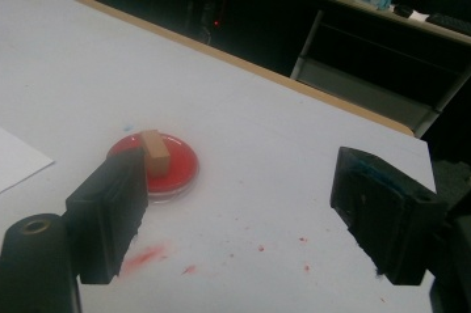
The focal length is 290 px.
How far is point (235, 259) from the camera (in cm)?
20.8
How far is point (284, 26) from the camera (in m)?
1.604
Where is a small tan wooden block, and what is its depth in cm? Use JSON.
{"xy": [156, 153], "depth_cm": 22.0}
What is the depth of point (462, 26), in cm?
109.6
